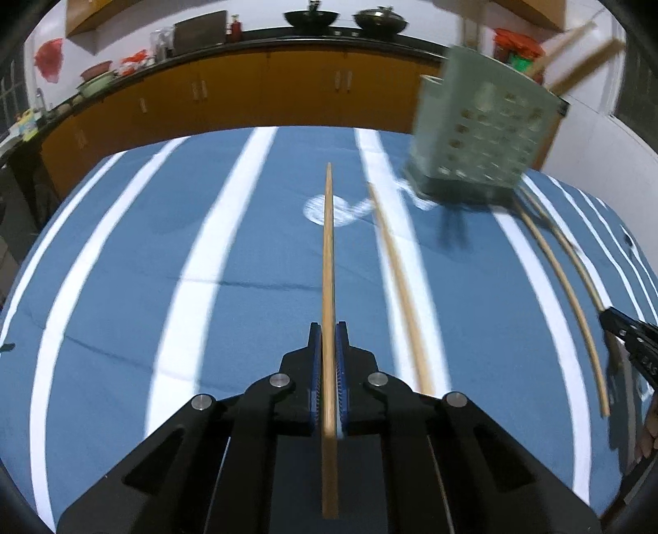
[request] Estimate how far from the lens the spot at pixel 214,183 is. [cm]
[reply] 21.6 cm
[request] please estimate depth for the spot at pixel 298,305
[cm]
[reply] 14.3 cm
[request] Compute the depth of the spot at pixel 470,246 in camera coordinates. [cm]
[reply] 18.4 cm
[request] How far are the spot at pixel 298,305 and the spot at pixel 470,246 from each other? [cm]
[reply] 14.5 cm
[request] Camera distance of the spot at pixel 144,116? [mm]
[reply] 1034 mm
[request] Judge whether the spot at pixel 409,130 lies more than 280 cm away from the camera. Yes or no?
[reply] no
